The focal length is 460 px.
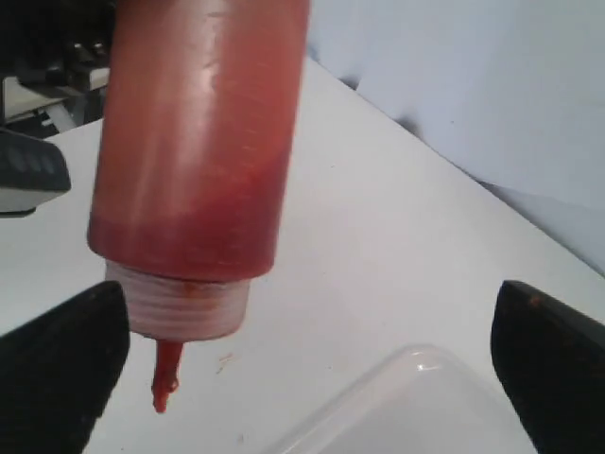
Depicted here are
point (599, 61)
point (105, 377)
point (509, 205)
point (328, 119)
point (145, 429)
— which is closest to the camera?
point (105, 377)

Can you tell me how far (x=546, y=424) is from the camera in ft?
0.319

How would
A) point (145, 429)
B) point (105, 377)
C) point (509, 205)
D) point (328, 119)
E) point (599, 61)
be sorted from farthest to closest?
point (328, 119), point (509, 205), point (145, 429), point (599, 61), point (105, 377)

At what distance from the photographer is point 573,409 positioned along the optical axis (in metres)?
0.088

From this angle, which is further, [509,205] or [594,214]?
[509,205]

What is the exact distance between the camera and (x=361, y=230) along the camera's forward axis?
0.521 metres

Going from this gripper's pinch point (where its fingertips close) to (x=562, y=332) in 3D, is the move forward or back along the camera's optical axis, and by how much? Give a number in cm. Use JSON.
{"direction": "back", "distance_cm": 2.9}

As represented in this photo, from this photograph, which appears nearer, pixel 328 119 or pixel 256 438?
pixel 256 438

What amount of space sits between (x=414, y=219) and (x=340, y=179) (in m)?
0.126

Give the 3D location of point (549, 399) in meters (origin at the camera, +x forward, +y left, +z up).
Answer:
(0.096, -0.051, -0.039)

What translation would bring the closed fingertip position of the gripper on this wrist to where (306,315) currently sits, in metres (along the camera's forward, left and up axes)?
(0.323, -0.004, -0.070)

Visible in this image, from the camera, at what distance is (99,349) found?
10.7cm

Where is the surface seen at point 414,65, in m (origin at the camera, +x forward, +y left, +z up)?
(0.571, -0.138, 0.172)

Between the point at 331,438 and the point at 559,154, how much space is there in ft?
0.977

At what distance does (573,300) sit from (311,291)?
230mm

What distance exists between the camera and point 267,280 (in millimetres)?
491

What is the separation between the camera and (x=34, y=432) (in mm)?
83

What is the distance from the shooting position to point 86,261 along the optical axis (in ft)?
1.844

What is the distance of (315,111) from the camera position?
767mm

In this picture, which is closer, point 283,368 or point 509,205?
point 283,368

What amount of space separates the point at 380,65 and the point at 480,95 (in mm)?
216

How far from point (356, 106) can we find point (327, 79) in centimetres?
13.0

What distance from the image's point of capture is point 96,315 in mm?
105

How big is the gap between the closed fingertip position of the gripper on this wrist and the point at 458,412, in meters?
0.278

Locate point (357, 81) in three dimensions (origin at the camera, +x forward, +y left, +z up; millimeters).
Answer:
(758, -92, 203)

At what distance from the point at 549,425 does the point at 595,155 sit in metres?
0.330

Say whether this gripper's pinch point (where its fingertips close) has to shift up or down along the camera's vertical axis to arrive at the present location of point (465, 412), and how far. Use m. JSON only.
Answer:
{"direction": "down", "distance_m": 0.117}
